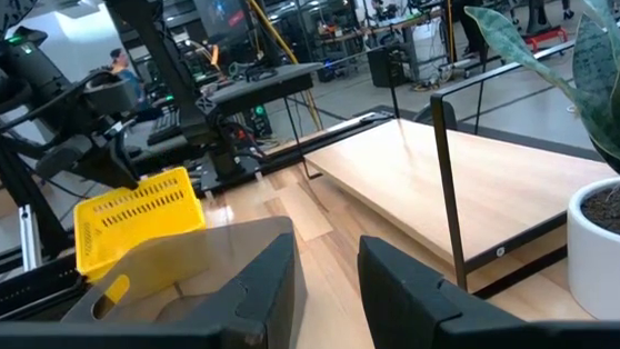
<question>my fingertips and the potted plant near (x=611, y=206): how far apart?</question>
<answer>23.7 centimeters.</answer>
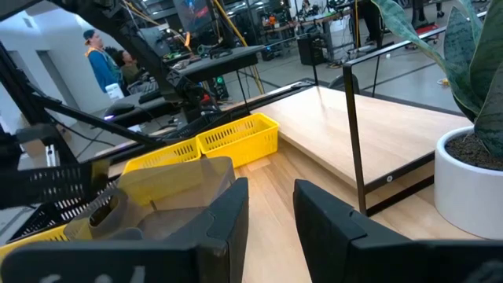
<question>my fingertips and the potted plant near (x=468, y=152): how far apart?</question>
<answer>22.6 centimeters.</answer>
